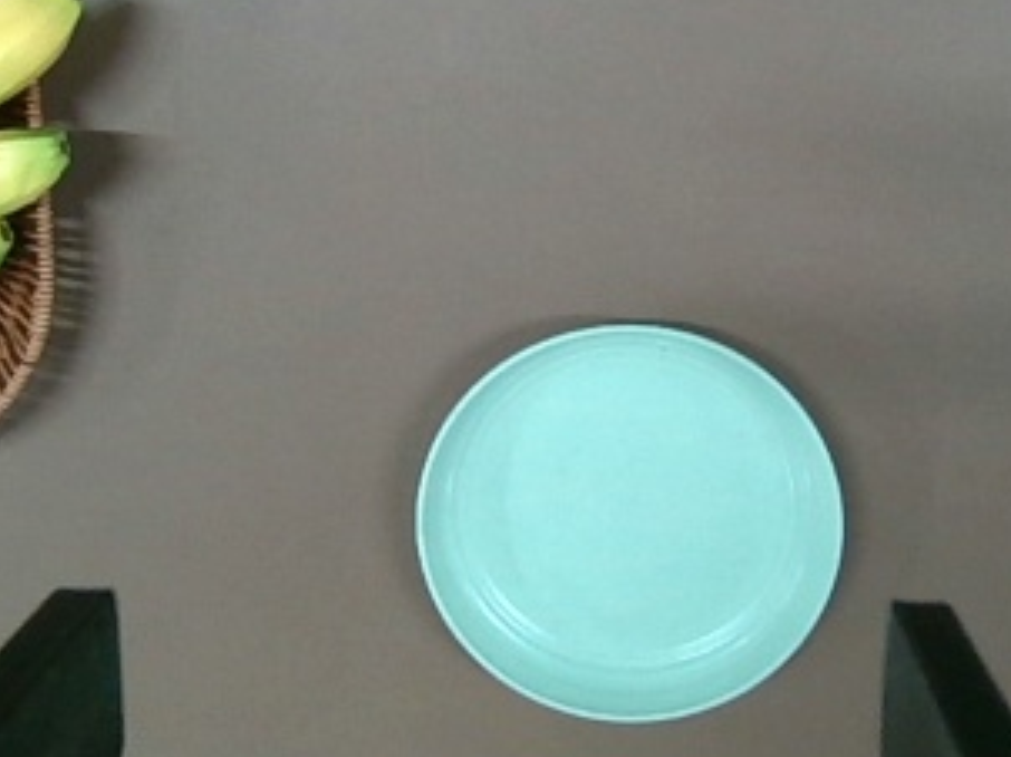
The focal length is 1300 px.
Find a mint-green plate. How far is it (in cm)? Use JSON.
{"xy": [631, 504], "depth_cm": 62.4}
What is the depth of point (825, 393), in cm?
61.7
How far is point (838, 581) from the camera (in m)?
0.633
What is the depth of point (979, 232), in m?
0.601
